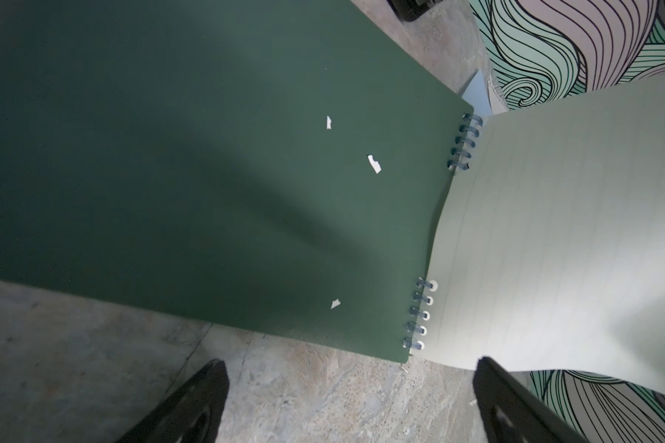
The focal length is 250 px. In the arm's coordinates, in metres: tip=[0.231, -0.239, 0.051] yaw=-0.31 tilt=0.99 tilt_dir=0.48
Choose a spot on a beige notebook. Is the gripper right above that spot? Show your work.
Beige notebook: at (570, 265)
Where the gripper would land: (288, 343)
Gap right in the image ~ 0.120 m
Gap up in the image ~ 0.036 m
Image right, in the arm's axes = (cos(yaw), sin(yaw)) = (cos(-0.31), sin(-0.31)) = (0.952, -0.305)
Image up, in the arm's axes = (-sin(yaw), cos(yaw)) = (0.305, 0.952)
Move = gap right * image right + gap up * image up = 0.120 * (0.952, -0.305) + 0.036 * (0.305, 0.952) = (0.125, -0.002) m
New position = tip + move = (0.231, -0.239) + (0.125, -0.002) = (0.356, -0.241) m
Distance to move = sqrt(0.125**2 + (-0.002)**2) = 0.125 m
Lined up (within 0.02 m)? 0.125 >= 0.02, so no
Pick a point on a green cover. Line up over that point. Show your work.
Green cover: at (186, 196)
Where the gripper would land: (288, 343)
Gap right in the image ~ -0.050 m
Gap up in the image ~ 0.061 m
Image right, in the arm's axes = (cos(yaw), sin(yaw)) = (cos(-0.31), sin(-0.31)) = (0.952, -0.305)
Image up, in the arm's axes = (-sin(yaw), cos(yaw)) = (0.305, 0.952)
Move = gap right * image right + gap up * image up = -0.050 * (0.952, -0.305) + 0.061 * (0.305, 0.952) = (-0.029, 0.073) m
New position = tip + move = (0.231, -0.239) + (-0.029, 0.073) = (0.202, -0.166) m
Distance to move = sqrt((-0.029)**2 + 0.073**2) = 0.079 m
Lined up before moving (within 0.02 m)? 0.079 >= 0.02, so no
